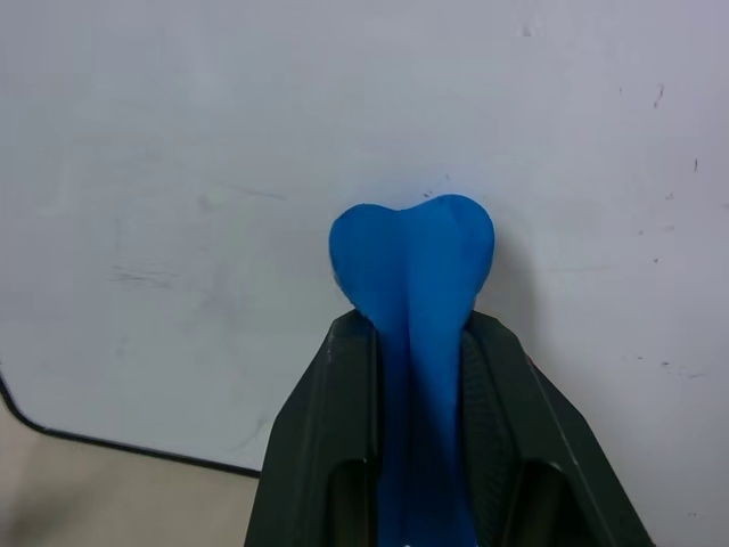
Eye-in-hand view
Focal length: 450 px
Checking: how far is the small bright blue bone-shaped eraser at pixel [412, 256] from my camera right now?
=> 89 mm
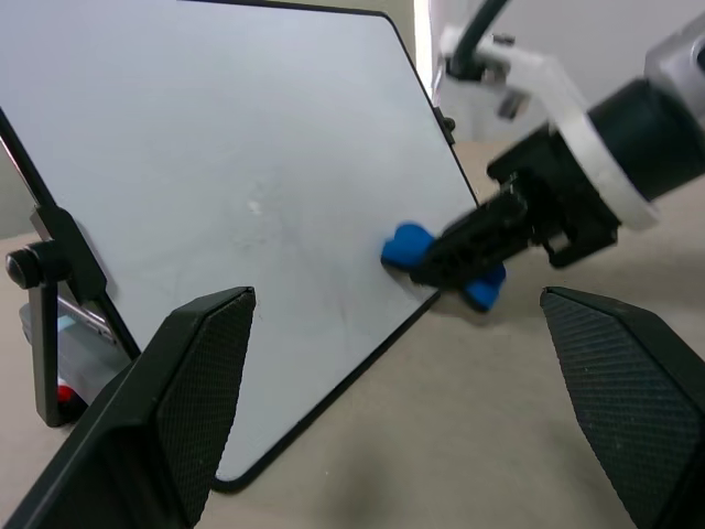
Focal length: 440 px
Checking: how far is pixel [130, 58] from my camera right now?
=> 180 mm
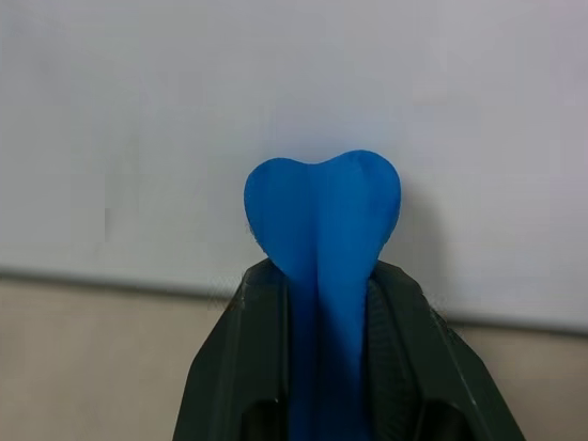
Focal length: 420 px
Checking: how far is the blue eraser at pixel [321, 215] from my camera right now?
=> 89 mm
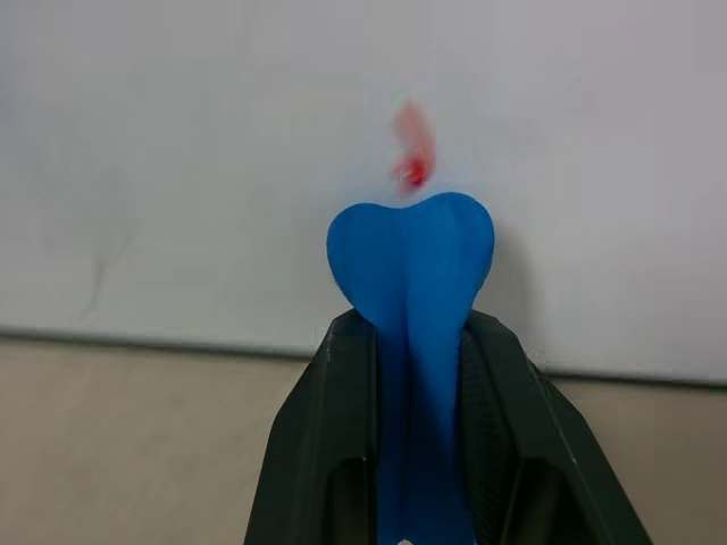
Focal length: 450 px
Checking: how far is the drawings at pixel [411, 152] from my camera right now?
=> 103 mm
